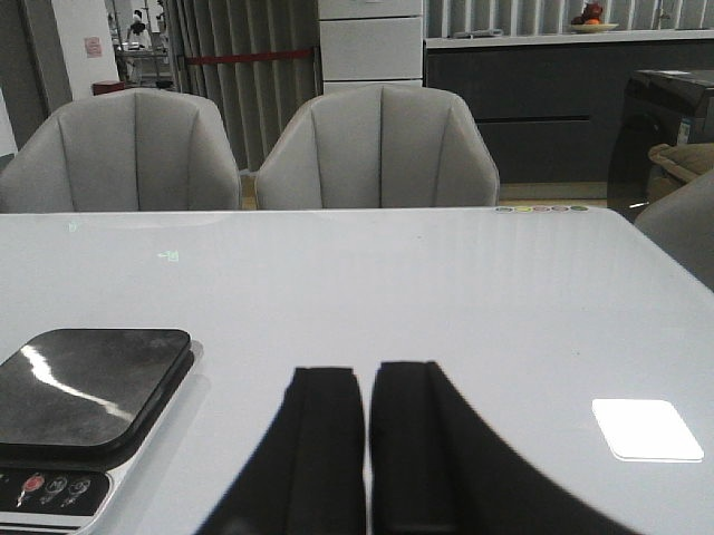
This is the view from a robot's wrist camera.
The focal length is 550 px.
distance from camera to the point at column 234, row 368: 48 centimeters
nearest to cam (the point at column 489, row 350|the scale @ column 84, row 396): The scale @ column 84, row 396
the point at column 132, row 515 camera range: 33 centimeters
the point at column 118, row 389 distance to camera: 39 centimeters
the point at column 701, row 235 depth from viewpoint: 69 centimeters
